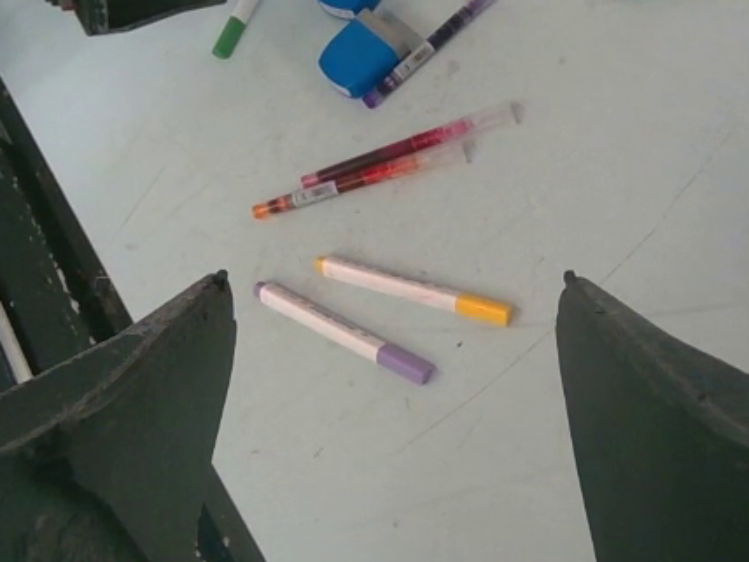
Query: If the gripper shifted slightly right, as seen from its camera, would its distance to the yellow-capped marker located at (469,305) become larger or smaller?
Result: smaller
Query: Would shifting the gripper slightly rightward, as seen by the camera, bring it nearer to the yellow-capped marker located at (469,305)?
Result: yes
